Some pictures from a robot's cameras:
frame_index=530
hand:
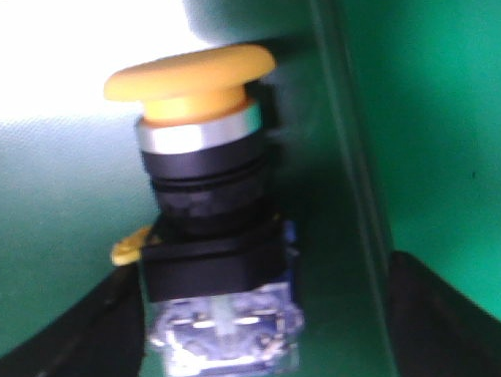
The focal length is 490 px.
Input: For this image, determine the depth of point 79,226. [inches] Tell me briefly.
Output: The z-distance from the camera to point 79,226 is 5.8 inches.
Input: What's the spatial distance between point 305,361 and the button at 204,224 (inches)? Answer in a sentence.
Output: The distance from point 305,361 to the button at 204,224 is 2.7 inches.
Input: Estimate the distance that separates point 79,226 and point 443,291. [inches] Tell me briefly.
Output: Point 79,226 and point 443,291 are 4.0 inches apart.
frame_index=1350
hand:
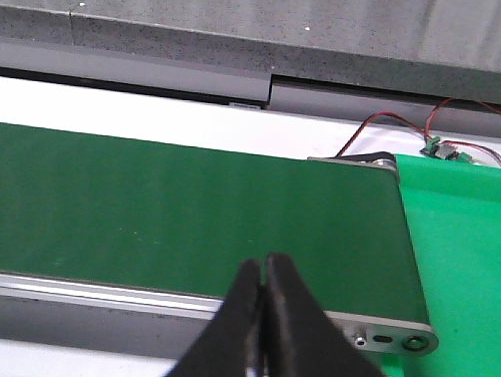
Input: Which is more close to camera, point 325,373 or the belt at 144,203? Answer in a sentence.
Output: Of point 325,373 and the belt at 144,203, the lower depth value goes to point 325,373.
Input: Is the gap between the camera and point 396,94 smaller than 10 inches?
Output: no
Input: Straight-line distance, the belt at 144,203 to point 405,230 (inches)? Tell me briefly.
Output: From the belt at 144,203 to point 405,230 it is 7.5 inches.
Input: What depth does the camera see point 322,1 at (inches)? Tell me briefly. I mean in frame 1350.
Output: In camera coordinates, point 322,1 has a depth of 25.1 inches.
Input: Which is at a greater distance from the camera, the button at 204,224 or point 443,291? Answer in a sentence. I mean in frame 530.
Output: Between the button at 204,224 and point 443,291, the more distant from the lens is the button at 204,224.
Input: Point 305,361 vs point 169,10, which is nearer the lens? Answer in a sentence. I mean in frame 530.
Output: For point 305,361 versus point 169,10, closer to the camera is point 169,10.
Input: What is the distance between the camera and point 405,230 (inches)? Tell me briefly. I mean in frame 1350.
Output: Point 405,230 has a depth from the camera of 14.2 inches.
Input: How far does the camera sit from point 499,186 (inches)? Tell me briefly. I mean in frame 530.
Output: The camera is separated from point 499,186 by 8.0 inches.
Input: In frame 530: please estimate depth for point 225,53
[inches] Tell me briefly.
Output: The range from the camera to point 225,53 is 4.3 inches.
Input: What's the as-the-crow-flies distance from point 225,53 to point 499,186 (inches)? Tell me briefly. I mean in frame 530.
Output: From point 225,53 to point 499,186 it is 5.8 inches.
